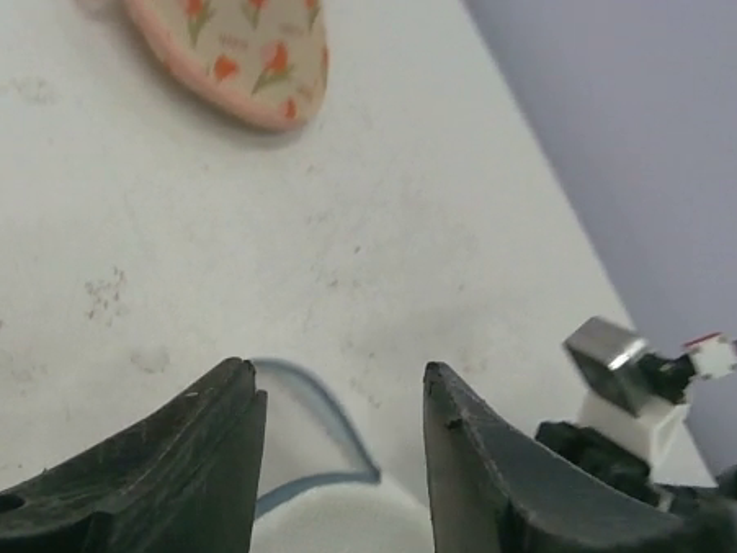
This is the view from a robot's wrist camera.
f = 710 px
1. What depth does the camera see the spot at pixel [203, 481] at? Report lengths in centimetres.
9.3 centimetres
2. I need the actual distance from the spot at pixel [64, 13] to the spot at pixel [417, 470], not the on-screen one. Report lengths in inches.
15.8 inches
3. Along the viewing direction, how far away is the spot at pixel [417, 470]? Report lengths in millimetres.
502 millimetres
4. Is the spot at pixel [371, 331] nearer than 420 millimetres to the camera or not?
No
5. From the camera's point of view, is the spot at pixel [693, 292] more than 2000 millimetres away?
No
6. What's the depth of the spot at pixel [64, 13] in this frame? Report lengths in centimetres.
48.5 centimetres
